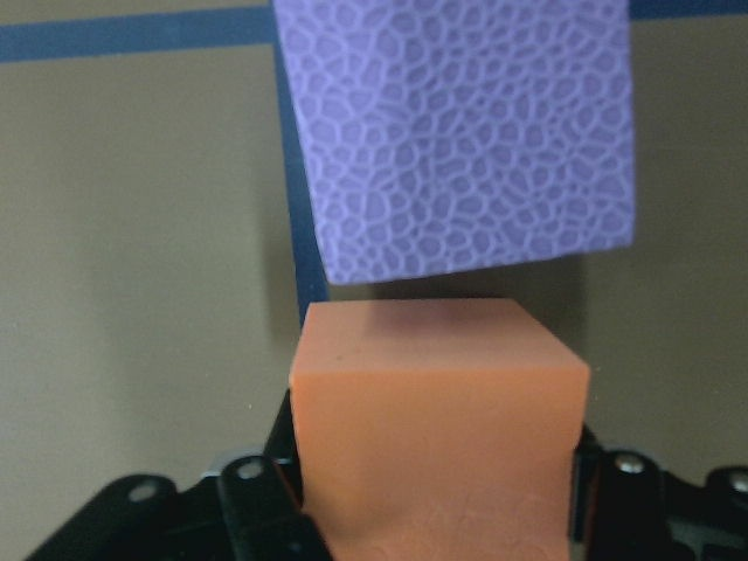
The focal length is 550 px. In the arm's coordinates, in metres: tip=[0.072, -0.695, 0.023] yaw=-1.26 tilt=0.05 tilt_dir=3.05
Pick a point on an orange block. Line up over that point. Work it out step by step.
Orange block: pixel (440, 408)
Going straight down, the gripper lands at: (422, 411)
Error right in the image ≈ 0.003 m
Error up in the image ≈ 0.022 m
Image right, in the arm's axes = (cos(yaw), sin(yaw)) = (cos(-1.26), sin(-1.26)) = (0.306, -0.952)
Image up, in the arm's axes = (-sin(yaw), cos(yaw)) = (0.952, 0.306)
Move = error right · image right + error up · image up = 0.003 · (0.306, -0.952) + 0.022 · (0.952, 0.306) = (0.022, 0.004) m
Goal = tip + move = (0.072, -0.695) + (0.022, 0.004) = (0.094, -0.691) m
Length of the move = √(0.022² + 0.004²) = 0.022 m
Lined up before the move (within 0.02 m)? 0.022 ≥ 0.02, so no
